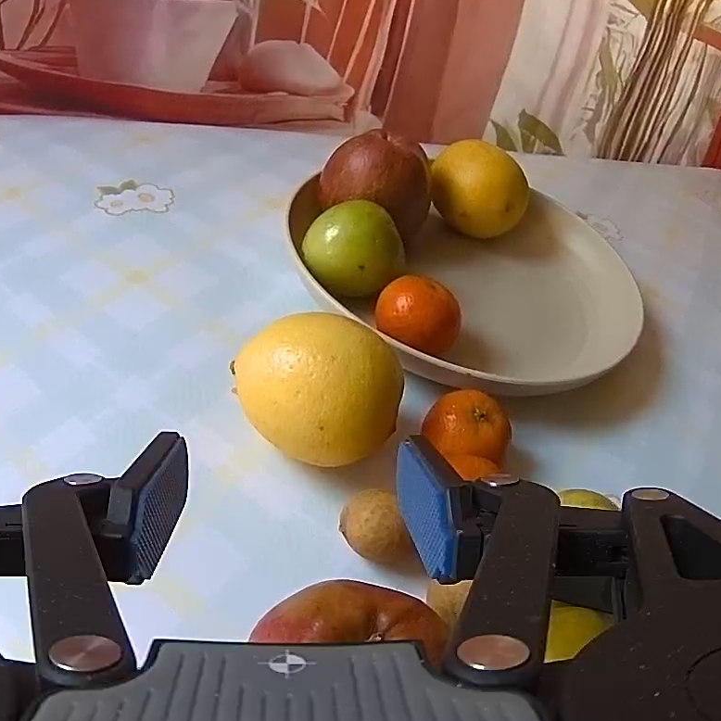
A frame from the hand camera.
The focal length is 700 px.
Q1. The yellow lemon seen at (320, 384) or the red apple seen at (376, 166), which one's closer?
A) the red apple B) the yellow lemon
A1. B) the yellow lemon

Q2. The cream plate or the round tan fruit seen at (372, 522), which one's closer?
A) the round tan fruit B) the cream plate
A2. A) the round tan fruit

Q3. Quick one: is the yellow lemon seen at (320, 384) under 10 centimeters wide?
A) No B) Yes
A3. B) Yes

